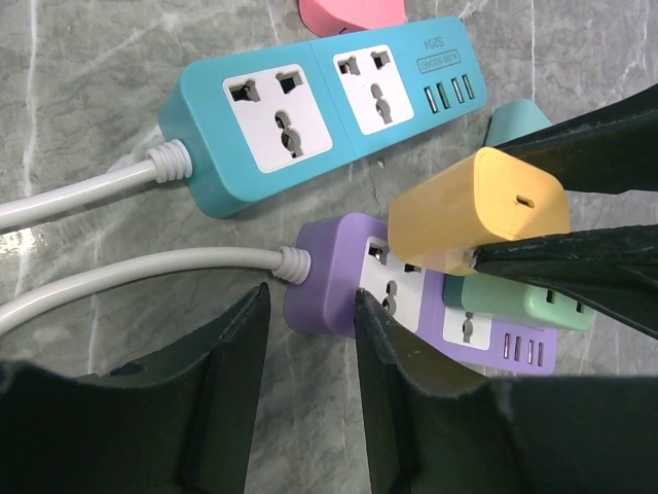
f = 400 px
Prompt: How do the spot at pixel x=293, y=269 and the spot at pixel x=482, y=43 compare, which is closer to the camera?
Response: Closer: the spot at pixel x=293, y=269

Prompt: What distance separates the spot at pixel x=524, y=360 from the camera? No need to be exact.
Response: Roughly 8 inches.

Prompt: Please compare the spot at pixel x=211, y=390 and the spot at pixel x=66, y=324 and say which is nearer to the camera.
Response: I'd say the spot at pixel x=211, y=390.

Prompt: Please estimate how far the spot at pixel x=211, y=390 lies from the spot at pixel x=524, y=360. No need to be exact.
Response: Estimated: 7 inches.

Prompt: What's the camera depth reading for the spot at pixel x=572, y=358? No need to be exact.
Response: About 12 inches from the camera.

